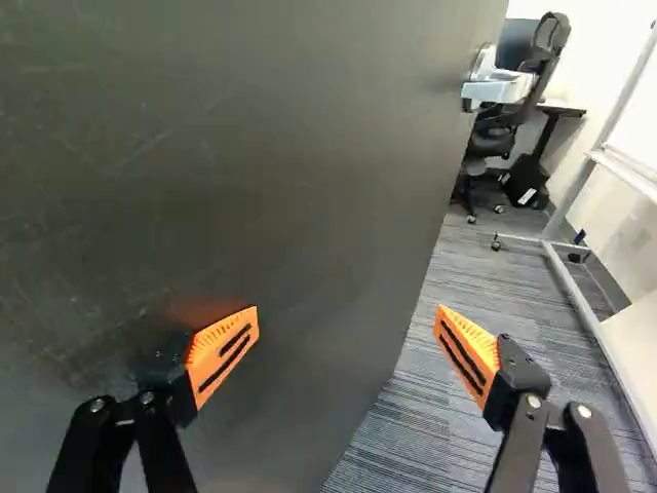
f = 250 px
Measure the straight-line distance from pixel (551, 19) to pixel (391, 373). In centimeters, please. Just the number.
=> 201.7
Report the depth value at pixel (235, 325). In centimeters, please. Just the number.
=> 15.8
pixel (551, 19) further from lens than pixel (391, 373)
(yes/no)
=> yes
So how far away from us is pixel (442, 462) in this picture, in centimeters? Just the number.
=> 78.8
How much distance separates the camera from pixel (546, 138), in centimeters? Just the number.
=> 220.2
So how far away from us is pixel (489, 268) in this picture, in centimeters? Just the number.
=> 152.0
Distance from pixel (235, 325) to pixel (489, 268), in centimeters? Just the number.
=> 169.7
How distant is pixel (442, 462) from pixel (546, 138), in centimeters? Just the number.
=> 275.9
